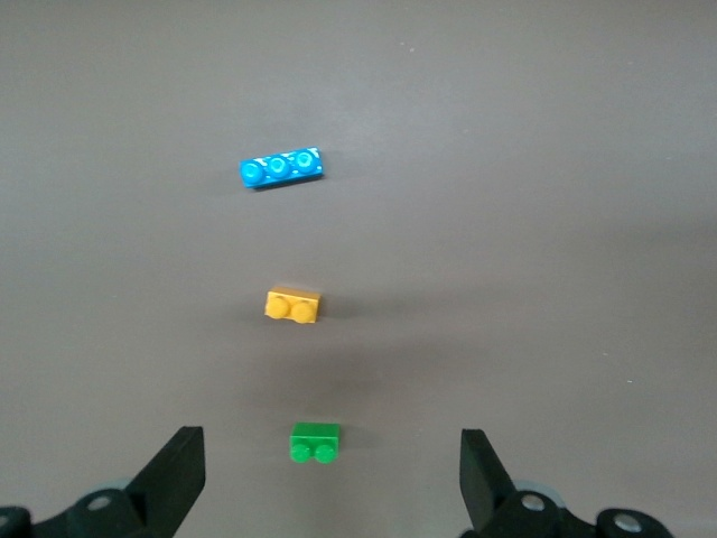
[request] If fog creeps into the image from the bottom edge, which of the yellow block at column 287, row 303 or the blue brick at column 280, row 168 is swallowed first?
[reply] the yellow block
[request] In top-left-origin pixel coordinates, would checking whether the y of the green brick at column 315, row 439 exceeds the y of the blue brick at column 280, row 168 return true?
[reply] yes
